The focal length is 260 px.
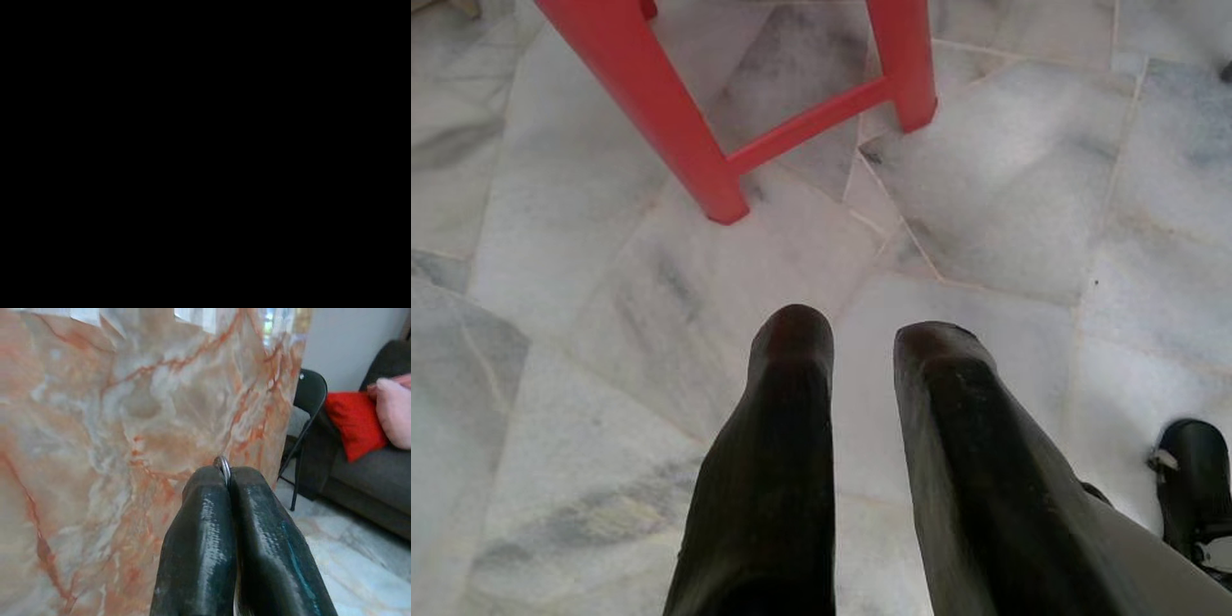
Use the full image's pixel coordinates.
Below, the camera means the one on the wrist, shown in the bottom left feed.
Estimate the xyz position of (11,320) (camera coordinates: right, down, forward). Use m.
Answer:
(-0.171, -0.123, 0.230)

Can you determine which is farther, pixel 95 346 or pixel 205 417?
pixel 205 417

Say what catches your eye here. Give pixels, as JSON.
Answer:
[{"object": "thin metal key ring", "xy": [222, 463]}, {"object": "black folding chair", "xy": [308, 405]}, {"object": "red cushion", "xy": [356, 420]}]

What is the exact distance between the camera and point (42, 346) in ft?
0.831

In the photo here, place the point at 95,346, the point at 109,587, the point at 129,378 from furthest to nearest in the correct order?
the point at 109,587 → the point at 129,378 → the point at 95,346

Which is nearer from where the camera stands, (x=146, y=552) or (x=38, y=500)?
(x=38, y=500)

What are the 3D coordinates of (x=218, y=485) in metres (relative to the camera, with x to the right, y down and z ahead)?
(0.004, 0.008, 0.073)

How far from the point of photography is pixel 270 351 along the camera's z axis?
0.578 meters

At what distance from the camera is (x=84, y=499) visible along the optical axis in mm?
352

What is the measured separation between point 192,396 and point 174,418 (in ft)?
0.166

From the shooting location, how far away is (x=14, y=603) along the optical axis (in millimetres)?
331

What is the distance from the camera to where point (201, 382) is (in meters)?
0.443

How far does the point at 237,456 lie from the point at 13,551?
0.461m

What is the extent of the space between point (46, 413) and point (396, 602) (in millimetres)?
1272

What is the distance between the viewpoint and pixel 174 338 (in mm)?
370

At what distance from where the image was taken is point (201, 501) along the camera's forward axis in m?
0.065

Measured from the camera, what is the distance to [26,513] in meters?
0.300

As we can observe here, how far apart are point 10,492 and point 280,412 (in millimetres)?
636
